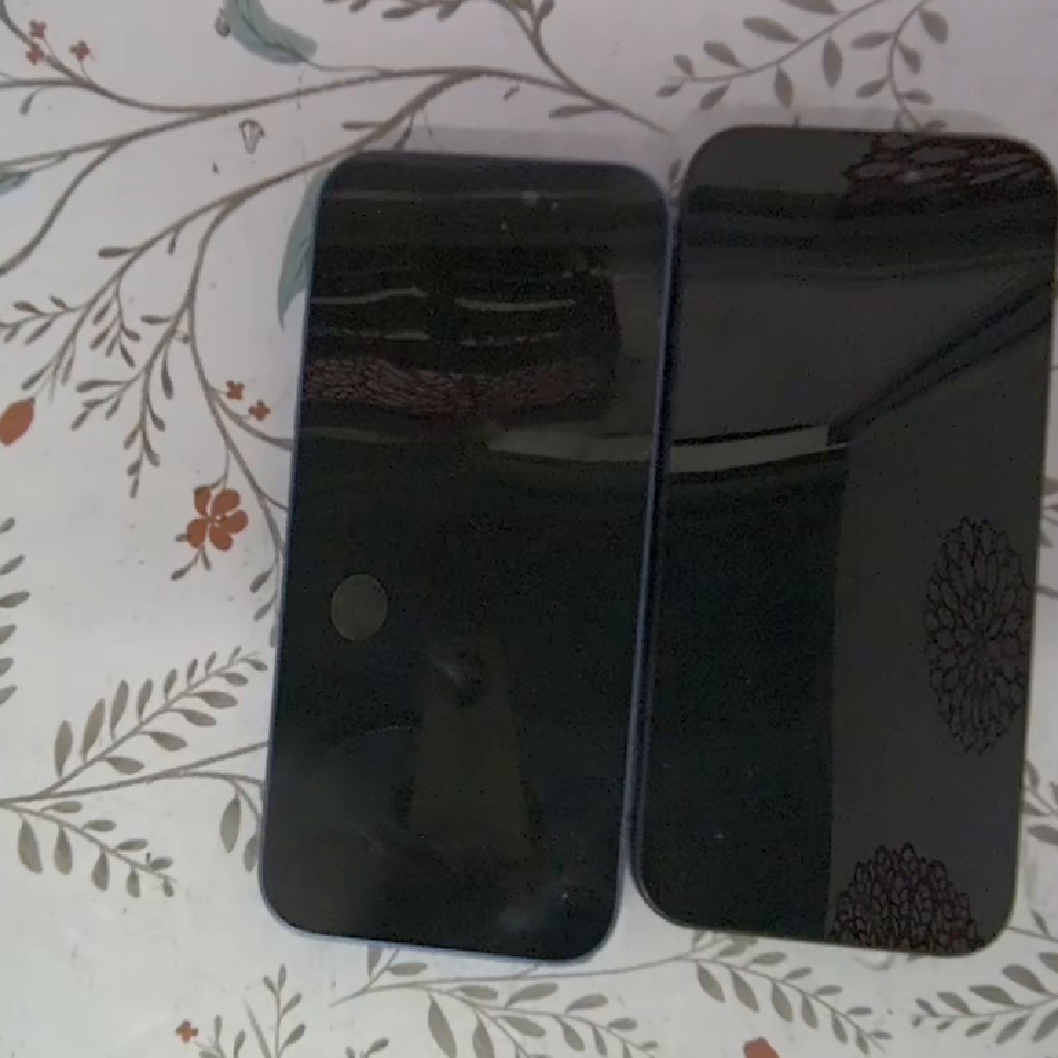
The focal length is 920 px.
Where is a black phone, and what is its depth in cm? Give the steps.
Location: (478, 348)
Endpoints: (288, 540), (642, 568)
Size in pixels = sqrt((642 - 288)**2 + (568 - 540)**2) = 355 px
Real size ~ 7.1 cm
Distance from the camera = focal length * real size / size in pixels = 920 * 7.1 / 355 = 18.4 cm
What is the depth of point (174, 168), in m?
0.20
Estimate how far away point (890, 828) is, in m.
0.18
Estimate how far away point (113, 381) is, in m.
0.20
